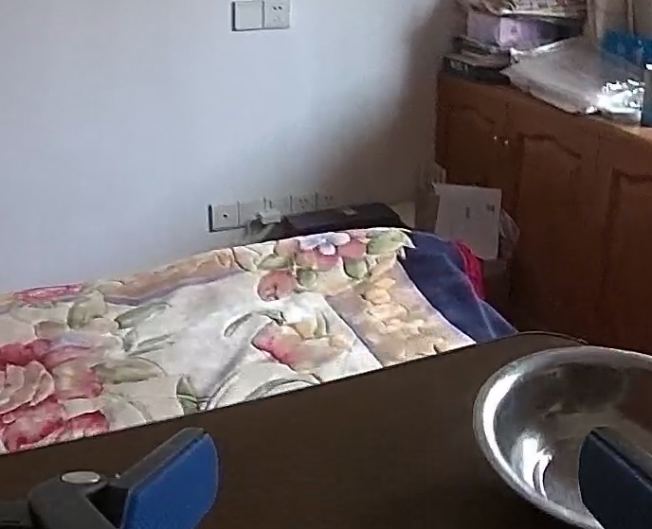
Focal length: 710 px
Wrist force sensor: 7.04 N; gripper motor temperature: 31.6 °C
What's the range from the camera to the dark wooden table near (350, 454)? Measure in m.
About 0.33 m from the camera.
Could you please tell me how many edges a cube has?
A cube has twelve edges.
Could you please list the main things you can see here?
I can see a shiny metal bowl on a dark table, a flower-patterned cover, a brown wooden cabinet with items on top, and a pale wall with sockets and switches.
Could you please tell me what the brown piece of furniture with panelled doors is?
It is a wooden cabinet.
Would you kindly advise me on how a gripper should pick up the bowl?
Please grip it gently by the rim and keep it level, as its smooth surface could slip.
What distance separates the steel bowl near (649, 406) from the dark wooden table near (350, 454)? Measure in m.
About 0.15 m.
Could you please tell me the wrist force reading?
It is 7.04 N.
